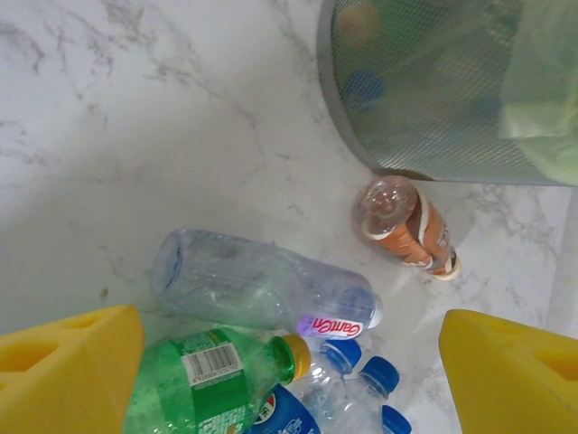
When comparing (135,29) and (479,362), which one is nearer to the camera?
(479,362)

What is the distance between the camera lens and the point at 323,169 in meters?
0.301

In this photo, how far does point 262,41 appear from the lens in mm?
259

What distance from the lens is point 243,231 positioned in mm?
258

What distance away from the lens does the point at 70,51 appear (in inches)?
7.41

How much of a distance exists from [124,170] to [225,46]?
0.109 metres

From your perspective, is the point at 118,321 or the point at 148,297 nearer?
the point at 118,321

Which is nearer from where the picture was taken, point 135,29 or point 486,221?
point 135,29

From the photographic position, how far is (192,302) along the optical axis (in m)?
0.194

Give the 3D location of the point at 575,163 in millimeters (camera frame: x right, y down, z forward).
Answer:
(153, -28, 186)

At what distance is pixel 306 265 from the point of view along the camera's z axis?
0.783 ft

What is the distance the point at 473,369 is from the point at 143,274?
19.0 cm

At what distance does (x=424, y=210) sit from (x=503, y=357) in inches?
8.93

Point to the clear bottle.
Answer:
(257,287)

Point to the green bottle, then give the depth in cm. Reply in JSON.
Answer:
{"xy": [209, 381], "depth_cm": 18.5}

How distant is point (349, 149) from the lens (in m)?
0.318

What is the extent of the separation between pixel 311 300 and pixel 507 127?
152 mm

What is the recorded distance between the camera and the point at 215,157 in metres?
0.241

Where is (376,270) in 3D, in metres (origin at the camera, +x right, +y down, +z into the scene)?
(0.087, 0.055, 0.349)
